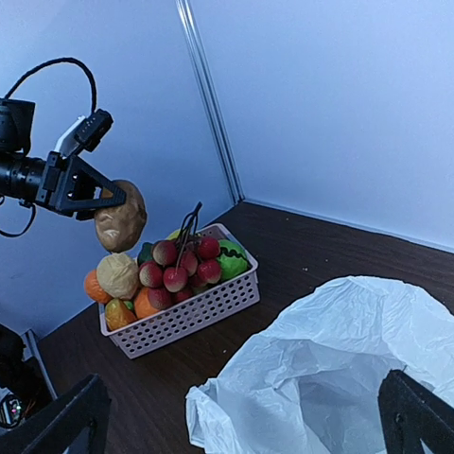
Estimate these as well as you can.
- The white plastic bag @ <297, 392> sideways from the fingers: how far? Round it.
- Right by 2 inches
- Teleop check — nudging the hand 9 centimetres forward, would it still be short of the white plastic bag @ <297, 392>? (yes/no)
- Yes
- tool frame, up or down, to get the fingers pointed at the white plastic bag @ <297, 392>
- Down
